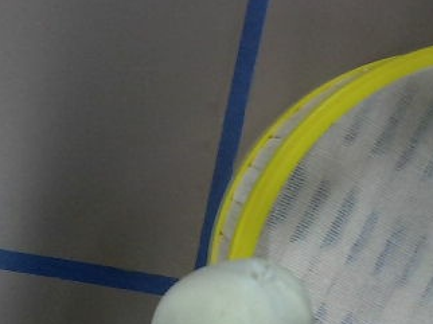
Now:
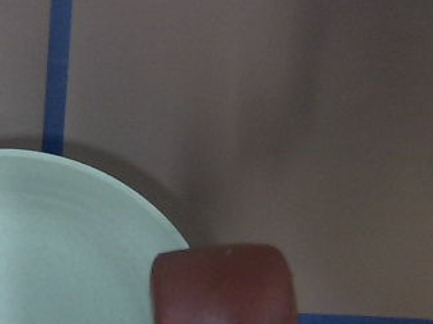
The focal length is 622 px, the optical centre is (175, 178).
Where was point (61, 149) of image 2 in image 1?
out of view
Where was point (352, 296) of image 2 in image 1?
[38, 233]
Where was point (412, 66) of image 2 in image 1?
out of view
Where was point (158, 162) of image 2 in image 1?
out of view
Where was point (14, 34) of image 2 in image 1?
out of view
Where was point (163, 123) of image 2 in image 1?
out of view
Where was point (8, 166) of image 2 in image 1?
out of view
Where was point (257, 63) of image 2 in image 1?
out of view
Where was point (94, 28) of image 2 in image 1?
out of view
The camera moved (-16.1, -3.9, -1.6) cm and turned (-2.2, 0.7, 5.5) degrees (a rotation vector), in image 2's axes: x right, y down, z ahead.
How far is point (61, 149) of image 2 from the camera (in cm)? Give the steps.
Match in image 1: out of view, so can't triangulate
Depth by eye ≈ 29.8 cm
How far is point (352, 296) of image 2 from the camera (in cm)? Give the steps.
Match in image 1: (38, 233)
Lens distortion: small
With the camera's turn undone = (38, 233) rotated by (2.2, -0.7, -5.5) degrees = (35, 222)
Shift in x = 35 - 352 = -317 px
Pixels from centre = 35 - 175 = -140 px
Depth = (focal length * move right - pixels from centre * move ahead) / shift = (622 * (-16.1) - (-140) * (-1.6)) / (-317) = (-10014.2 - 224) / (-317) = -10238.2 / (-317) = 32.3 cm
